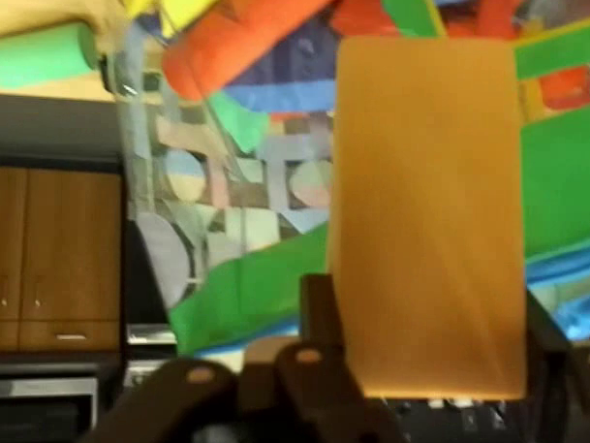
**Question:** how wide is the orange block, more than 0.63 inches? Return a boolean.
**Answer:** true

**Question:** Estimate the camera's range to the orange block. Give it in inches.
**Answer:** Looks like 5.8 inches.

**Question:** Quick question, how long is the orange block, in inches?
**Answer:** Somewhere around 3.0 inches.

